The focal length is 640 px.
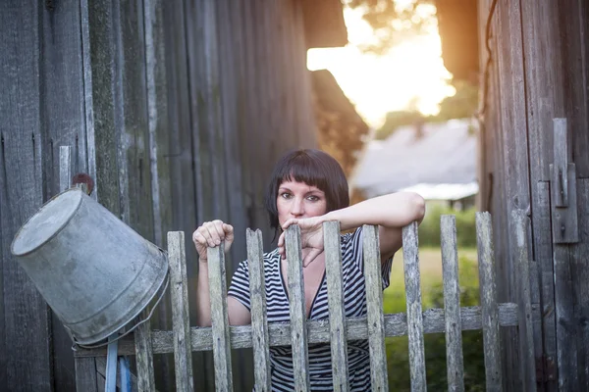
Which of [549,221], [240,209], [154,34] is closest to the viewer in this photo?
[549,221]

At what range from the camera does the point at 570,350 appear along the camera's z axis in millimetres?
3074

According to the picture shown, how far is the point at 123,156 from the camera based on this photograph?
11.3 ft

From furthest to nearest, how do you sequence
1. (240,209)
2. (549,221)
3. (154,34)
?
(240,209), (154,34), (549,221)

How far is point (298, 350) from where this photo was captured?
8.44 feet

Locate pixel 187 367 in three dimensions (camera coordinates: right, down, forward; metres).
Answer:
(-0.43, 0.69, 2.59)

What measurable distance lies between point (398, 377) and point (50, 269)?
18.6 ft

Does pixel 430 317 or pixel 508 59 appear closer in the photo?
pixel 430 317

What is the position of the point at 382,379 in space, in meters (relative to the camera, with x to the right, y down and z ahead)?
(0.35, 0.74, 2.58)

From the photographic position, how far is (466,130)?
118 ft

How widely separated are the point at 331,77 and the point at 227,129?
15.6 feet

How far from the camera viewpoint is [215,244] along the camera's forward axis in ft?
8.46

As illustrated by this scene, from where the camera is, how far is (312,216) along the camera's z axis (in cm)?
297

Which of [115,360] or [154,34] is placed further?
[154,34]

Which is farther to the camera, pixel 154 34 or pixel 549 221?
pixel 154 34

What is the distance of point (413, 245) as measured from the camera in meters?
2.60

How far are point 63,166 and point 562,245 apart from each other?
241 centimetres

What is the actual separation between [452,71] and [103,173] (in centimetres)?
697

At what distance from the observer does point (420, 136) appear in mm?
40188

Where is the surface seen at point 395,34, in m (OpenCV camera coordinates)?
(2.37, -3.81, 15.08)

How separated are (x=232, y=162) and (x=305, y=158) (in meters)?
2.14

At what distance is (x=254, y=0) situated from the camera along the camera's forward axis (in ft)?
19.5

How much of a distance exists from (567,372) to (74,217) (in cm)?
236
